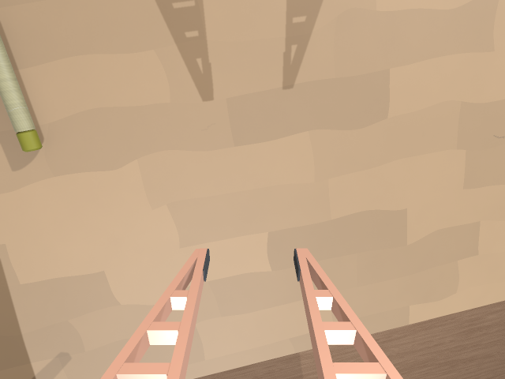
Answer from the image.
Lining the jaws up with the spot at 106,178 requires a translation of 8.7 centimeters to the left and 1.0 centimeters up.
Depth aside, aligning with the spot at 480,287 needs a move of 19.1 centimeters to the right and 10.1 centimeters down.
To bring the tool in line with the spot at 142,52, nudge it left.
